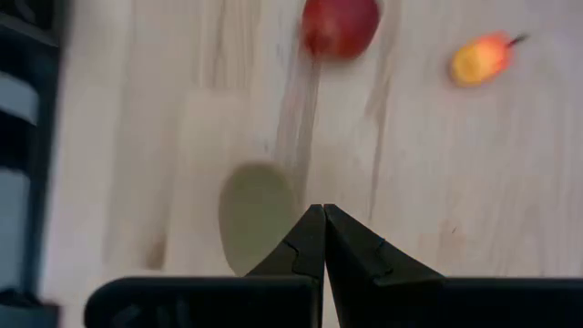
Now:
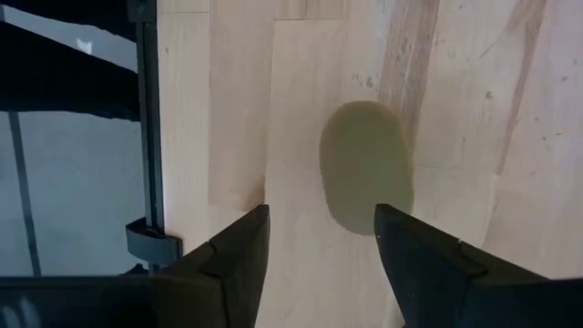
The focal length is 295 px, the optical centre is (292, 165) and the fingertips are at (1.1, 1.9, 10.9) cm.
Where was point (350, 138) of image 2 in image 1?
[246, 193]
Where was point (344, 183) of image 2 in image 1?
[240, 233]
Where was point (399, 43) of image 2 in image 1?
[290, 117]
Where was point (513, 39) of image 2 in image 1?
[369, 121]
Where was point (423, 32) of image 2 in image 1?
[307, 112]
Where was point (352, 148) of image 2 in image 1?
[247, 201]
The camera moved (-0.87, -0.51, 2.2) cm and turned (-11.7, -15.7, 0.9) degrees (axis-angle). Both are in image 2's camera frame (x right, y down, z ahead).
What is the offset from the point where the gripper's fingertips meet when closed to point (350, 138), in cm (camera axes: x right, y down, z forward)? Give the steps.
Same point in image 1: (246, 193)
Lens distortion: small
Corrected for the turn = (246, 193) rotated by (11.7, 15.7, -0.9) degrees = (328, 132)
Disparity in x = 328 - 350 = -22 px
Pixels from centre = 328 - 292 = 36 px
Depth = (focal length * move right - pixels from centre * move ahead) / disparity = (295 * (-0.87) - 36 * 2.2) / (-22) = (-256.65 - 79.2) / (-22) = -335.85 / (-22) = 15.3 cm
Right of the camera = (x - centre x) * depth / focal length = (350 - 292) * 15.3 / 295 = 3.0 cm
Down from the camera = (y - centre y) * depth / focal length = (138 - 165) * 15.3 / 295 = -1.4 cm
From the fingertips = (right, down, depth) - fingertips = (3.0, -1.4, 15.3) - (1.1, 1.9, 10.9) = (1.9, -3.3, 4.4) cm
Is that point where the fingertips would close? no
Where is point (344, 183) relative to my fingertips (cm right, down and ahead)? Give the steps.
Same point in image 1: (240, 233)
Lens distortion: small
Corrected for the turn = (240, 233) rotated by (11.7, 15.7, -0.9) degrees = (323, 171)
Disparity in x = 323 - 344 = -21 px
Pixels from centre = 323 - 292 = 31 px
Depth = (focal length * move right - pixels from centre * move ahead) / disparity = (295 * (-0.87) - 31 * 2.2) / (-21) = (-256.65 - 68.2) / (-21) = -324.85 / (-21) = 15.5 cm
Right of the camera = (x - centre x) * depth / focal length = (344 - 292) * 15.5 / 295 = 2.7 cm
Down from the camera = (y - centre y) * depth / focal length = (183 - 165) * 15.5 / 295 = 0.9 cm
From the fingertips = (right, down, depth) - fingertips = (2.7, 0.9, 15.5) - (1.1, 1.9, 10.9) = (1.6, -1.0, 4.6) cm
Is that point where the fingertips would close? no
